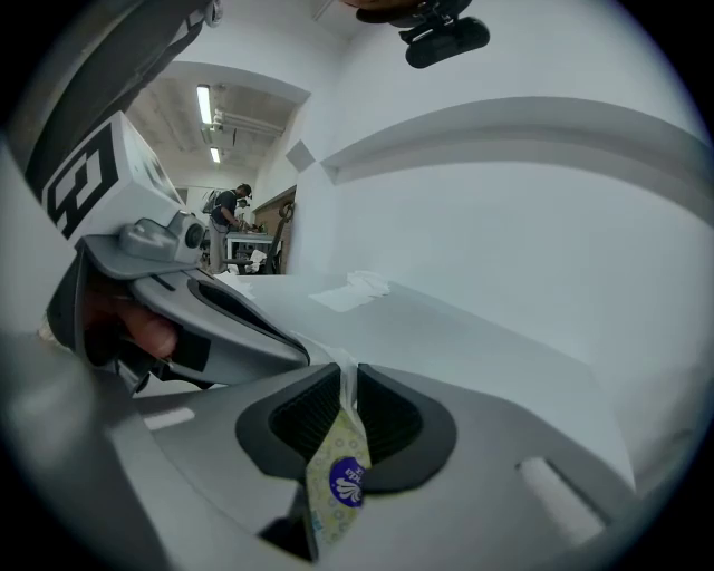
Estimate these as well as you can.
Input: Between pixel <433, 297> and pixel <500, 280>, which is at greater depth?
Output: Pixel <433, 297>.
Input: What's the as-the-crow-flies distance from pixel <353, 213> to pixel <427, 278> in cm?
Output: 69.9cm.
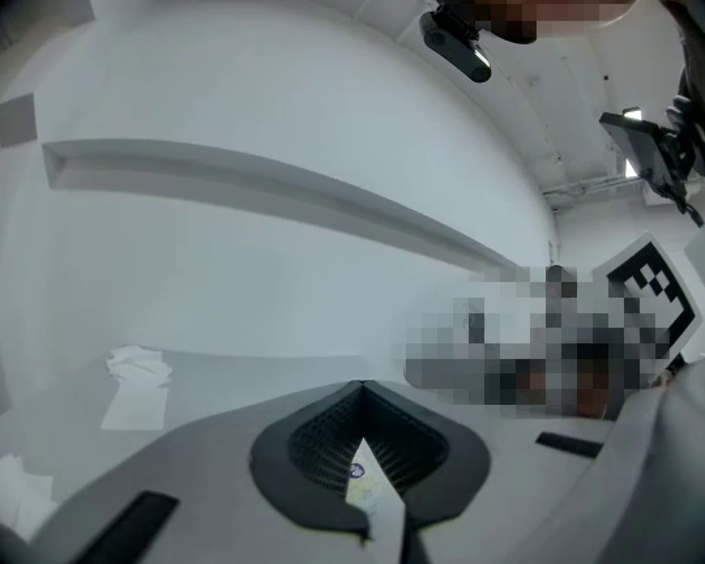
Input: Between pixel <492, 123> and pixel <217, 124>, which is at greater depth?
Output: Pixel <492, 123>.
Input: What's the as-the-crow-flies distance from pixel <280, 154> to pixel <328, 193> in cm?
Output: 28.6cm.
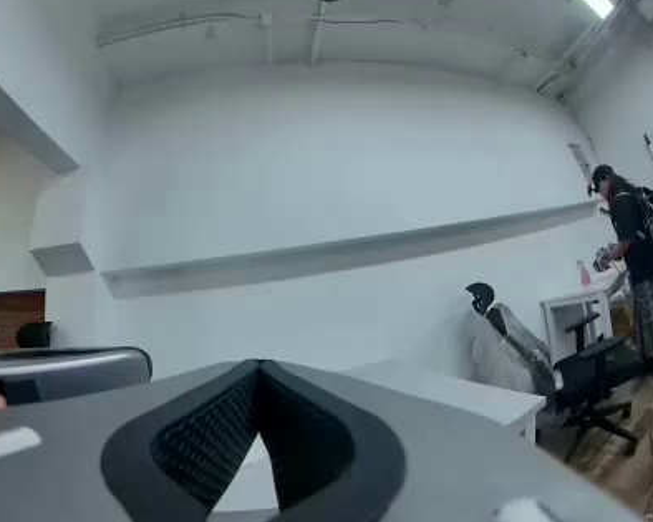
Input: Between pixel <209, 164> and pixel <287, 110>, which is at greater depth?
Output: Pixel <287, 110>.
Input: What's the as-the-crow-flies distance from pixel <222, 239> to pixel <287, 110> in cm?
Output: 108.3cm.
